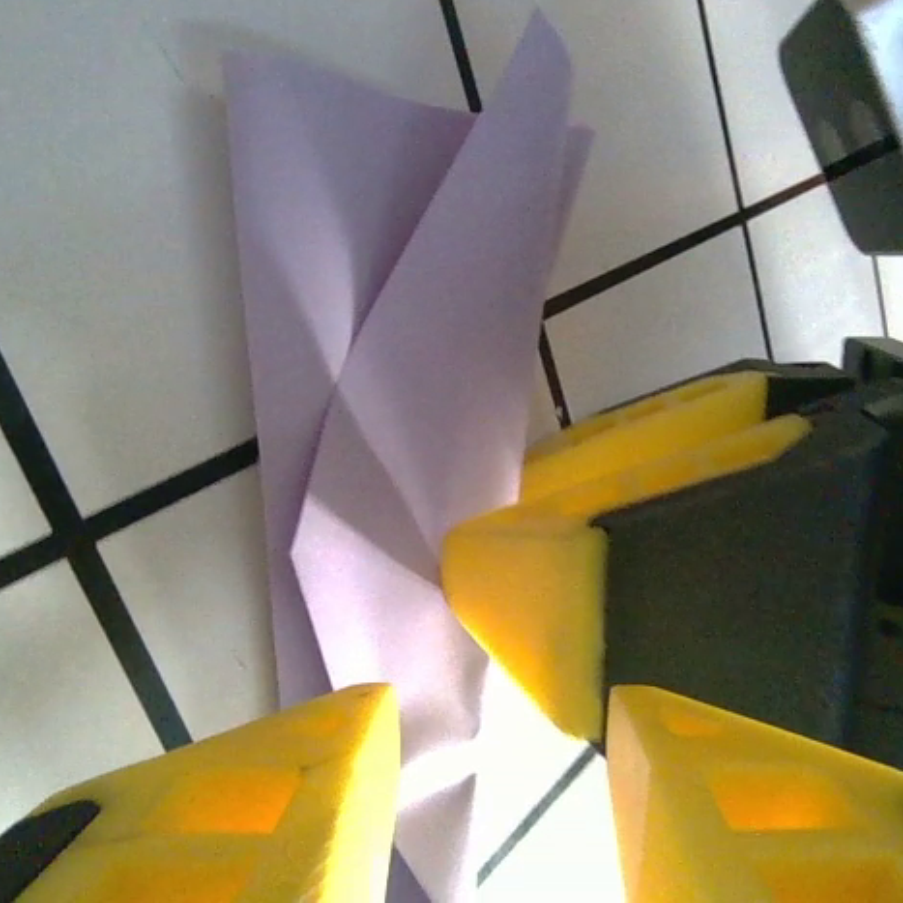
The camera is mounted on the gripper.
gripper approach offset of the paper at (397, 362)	6 centimeters.
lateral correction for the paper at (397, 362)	Left.
